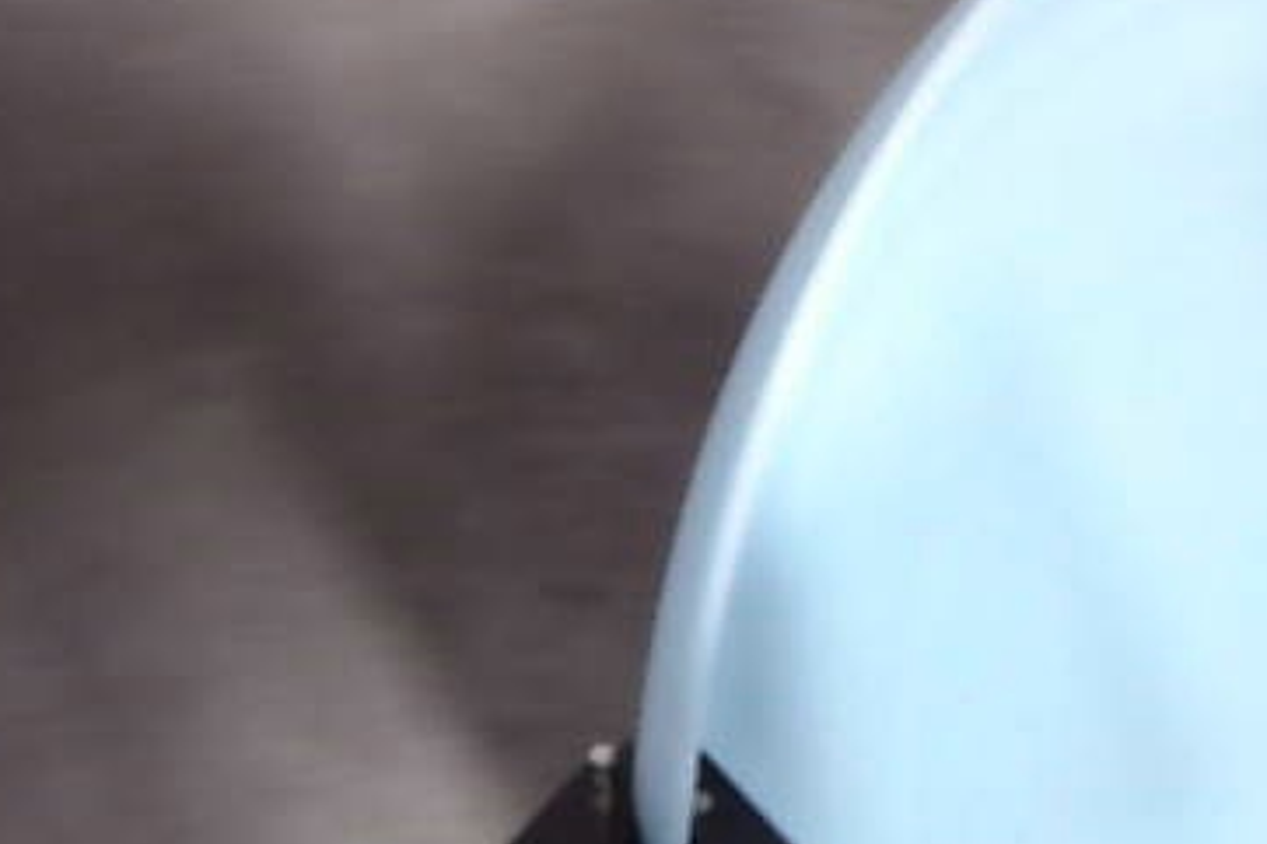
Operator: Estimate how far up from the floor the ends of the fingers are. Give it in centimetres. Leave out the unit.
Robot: 12.2
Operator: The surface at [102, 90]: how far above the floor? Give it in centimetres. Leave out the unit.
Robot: 0.0
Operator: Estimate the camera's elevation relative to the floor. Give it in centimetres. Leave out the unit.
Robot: 25.6
